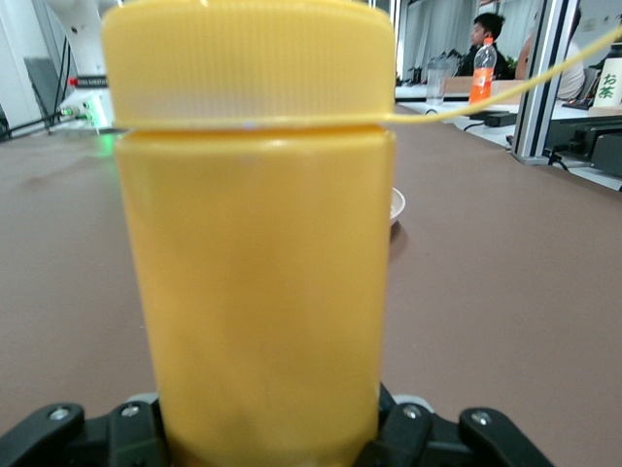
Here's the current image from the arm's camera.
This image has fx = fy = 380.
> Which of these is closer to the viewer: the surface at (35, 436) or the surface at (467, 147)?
the surface at (35, 436)
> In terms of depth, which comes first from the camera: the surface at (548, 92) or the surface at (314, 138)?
the surface at (314, 138)
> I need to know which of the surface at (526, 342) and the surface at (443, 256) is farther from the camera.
the surface at (443, 256)
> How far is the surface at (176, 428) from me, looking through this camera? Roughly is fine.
10 centimetres
